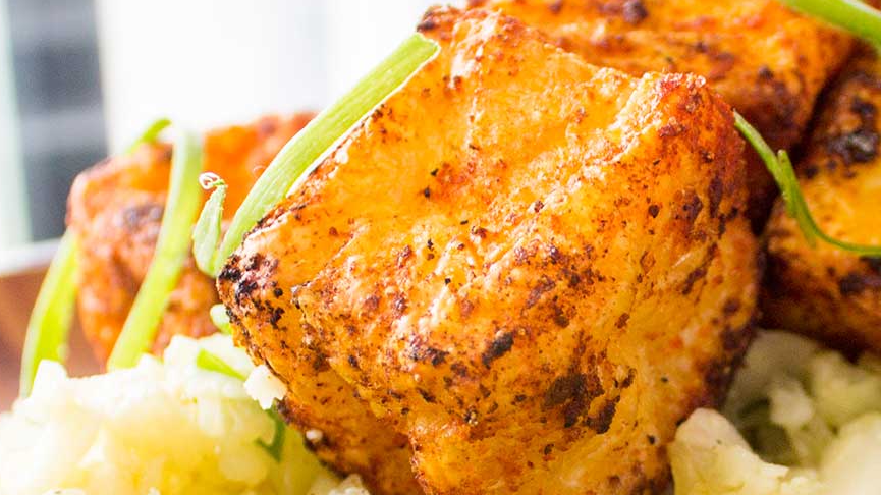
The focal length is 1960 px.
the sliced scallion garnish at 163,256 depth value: 16 centimeters
